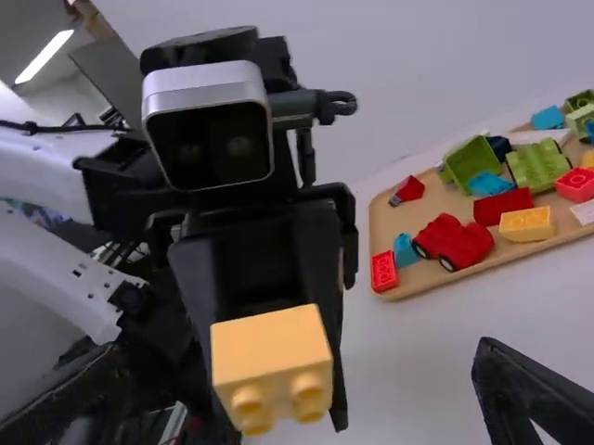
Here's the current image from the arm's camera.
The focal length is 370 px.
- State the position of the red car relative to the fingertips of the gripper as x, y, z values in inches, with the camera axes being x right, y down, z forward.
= (7.4, -0.5, 12.9)
